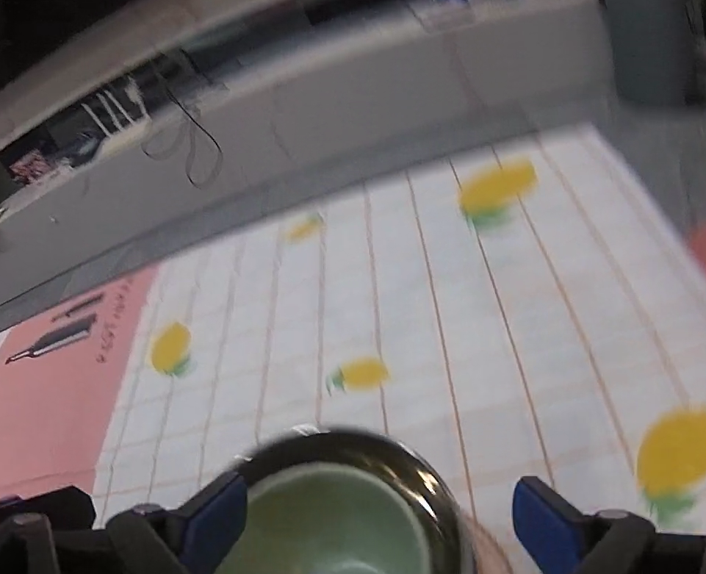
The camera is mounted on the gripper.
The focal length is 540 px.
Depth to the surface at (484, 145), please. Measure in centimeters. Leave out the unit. 143.7
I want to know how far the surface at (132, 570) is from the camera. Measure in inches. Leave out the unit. 2.7
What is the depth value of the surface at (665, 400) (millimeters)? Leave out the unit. 308
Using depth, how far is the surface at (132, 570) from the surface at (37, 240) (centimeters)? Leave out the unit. 202.1
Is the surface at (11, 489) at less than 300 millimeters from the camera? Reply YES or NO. NO.
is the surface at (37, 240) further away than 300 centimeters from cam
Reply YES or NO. NO.
